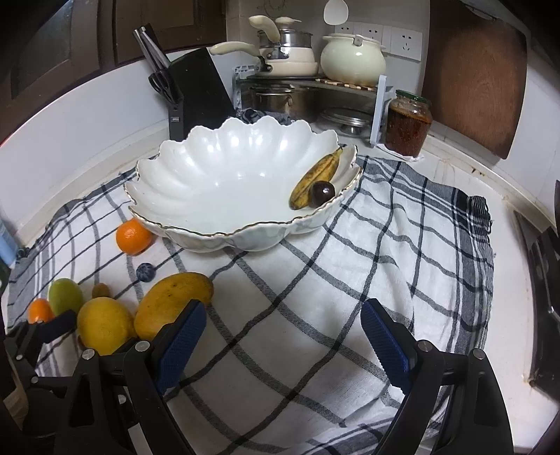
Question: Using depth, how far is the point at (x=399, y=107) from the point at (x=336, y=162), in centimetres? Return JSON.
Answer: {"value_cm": 26.3}

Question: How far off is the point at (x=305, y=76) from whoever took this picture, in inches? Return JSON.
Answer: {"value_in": 16.8}

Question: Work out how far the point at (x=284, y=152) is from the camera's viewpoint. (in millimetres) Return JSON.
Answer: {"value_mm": 332}

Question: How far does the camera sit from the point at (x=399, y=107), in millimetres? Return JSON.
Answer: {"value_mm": 337}

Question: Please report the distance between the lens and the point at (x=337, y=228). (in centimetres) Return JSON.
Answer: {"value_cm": 24.4}

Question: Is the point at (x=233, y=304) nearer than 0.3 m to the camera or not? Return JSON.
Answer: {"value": true}

